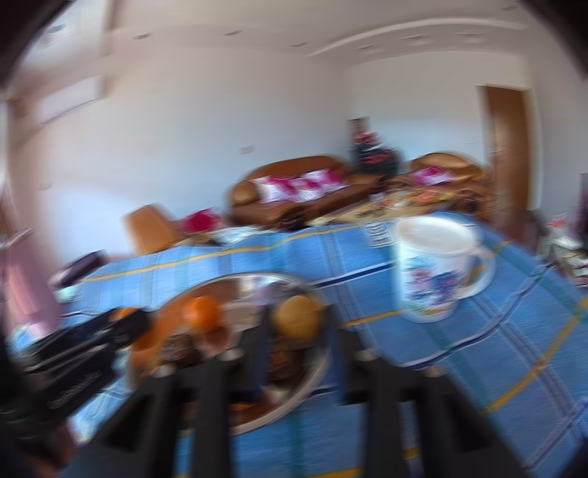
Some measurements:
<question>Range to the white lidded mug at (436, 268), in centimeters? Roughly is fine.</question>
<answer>18 centimeters</answer>
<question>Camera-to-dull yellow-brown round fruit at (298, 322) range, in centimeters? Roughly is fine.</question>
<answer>10 centimeters</answer>
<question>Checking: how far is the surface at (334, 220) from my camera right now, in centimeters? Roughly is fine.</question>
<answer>156 centimeters</answer>
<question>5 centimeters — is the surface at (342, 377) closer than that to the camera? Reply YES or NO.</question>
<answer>NO</answer>
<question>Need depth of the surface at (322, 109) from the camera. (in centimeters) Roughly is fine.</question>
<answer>332 centimeters</answer>
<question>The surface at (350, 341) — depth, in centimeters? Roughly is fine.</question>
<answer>8 centimeters</answer>
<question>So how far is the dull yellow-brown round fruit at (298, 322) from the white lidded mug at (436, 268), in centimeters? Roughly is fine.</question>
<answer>15 centimeters</answer>
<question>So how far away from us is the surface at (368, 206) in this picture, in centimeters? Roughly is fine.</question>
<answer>178 centimeters</answer>
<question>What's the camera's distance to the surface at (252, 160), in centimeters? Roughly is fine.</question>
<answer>274 centimeters</answer>
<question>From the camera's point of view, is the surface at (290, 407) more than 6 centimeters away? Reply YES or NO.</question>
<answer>YES</answer>
